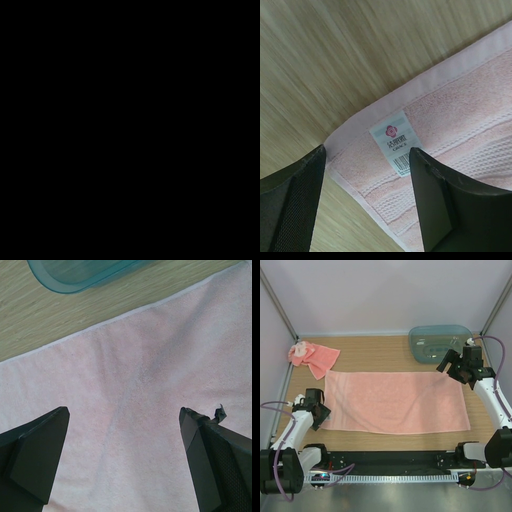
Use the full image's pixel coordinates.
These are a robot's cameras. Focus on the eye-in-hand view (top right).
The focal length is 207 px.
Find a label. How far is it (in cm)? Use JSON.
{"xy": [396, 141], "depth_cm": 16.5}
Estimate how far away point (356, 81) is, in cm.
14.1
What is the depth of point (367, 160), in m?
0.170
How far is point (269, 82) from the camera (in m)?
0.136
